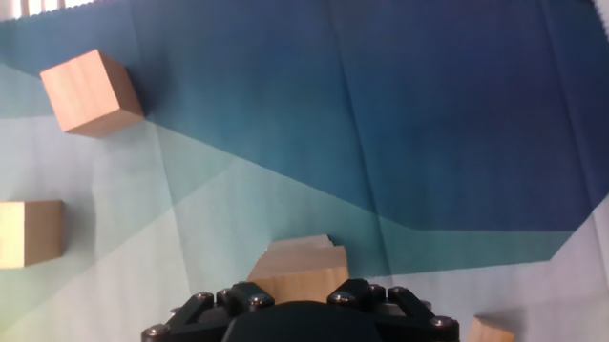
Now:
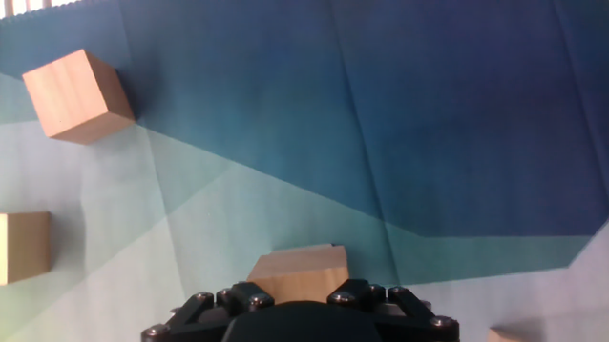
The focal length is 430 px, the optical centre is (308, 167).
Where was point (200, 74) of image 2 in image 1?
[206, 74]
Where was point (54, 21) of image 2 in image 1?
[69, 21]
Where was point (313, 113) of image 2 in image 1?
[312, 112]
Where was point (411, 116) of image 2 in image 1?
[405, 116]
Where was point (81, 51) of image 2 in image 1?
[95, 52]
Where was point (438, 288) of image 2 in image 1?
[427, 278]
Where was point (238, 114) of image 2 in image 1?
[241, 112]
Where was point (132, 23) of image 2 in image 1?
[142, 24]
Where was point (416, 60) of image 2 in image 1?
[410, 63]
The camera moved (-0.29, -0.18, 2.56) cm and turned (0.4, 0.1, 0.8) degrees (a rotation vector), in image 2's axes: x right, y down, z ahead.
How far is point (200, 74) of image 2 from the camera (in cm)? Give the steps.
Match in image 1: (206, 74)
Lens distortion: small
Corrected for the turn = (206, 74) rotated by (-0.4, -0.1, -0.8) degrees = (204, 79)
Parallax in y = 79 - 74 = 5 px, too small to triangulate
Estimated depth ≈ 43.3 cm
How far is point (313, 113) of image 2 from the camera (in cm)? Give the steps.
Match in image 1: (312, 112)
Lens distortion: small
Corrected for the turn = (312, 112) rotated by (-0.4, -0.1, -0.8) degrees = (310, 115)
Parallax in x = 310 - 313 = -3 px, too small to triangulate
Estimated depth ≈ 42.9 cm
